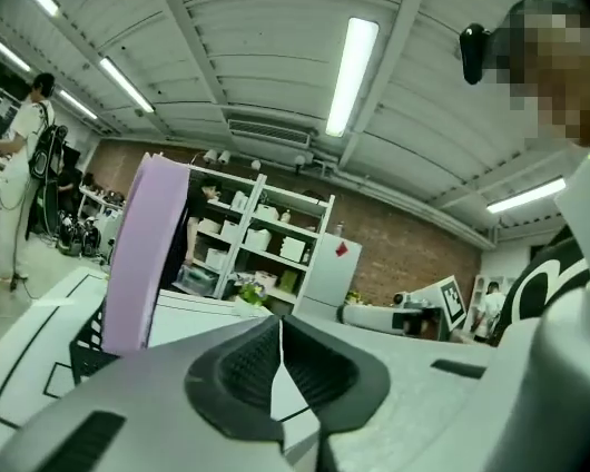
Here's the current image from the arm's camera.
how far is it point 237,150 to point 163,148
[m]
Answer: Looks like 2.121 m.
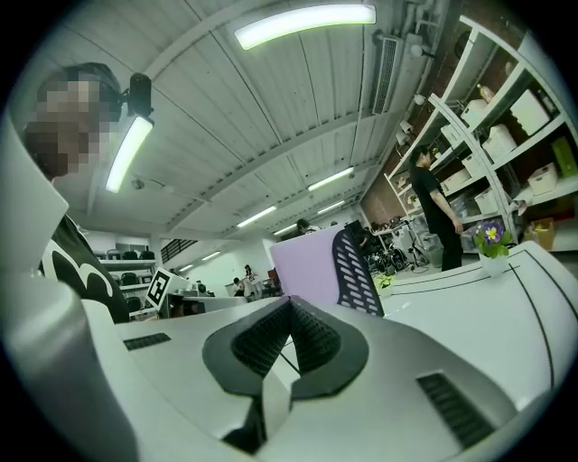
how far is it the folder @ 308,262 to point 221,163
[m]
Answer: Looks like 2.508 m.
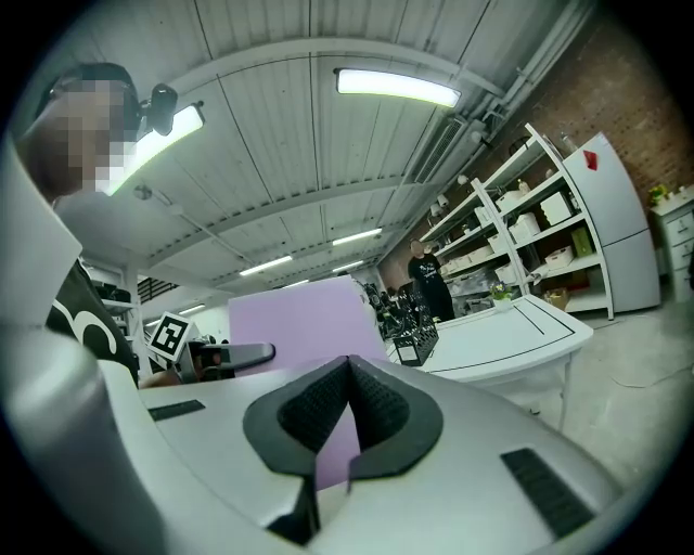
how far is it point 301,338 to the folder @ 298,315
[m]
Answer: Looks like 0.039 m.
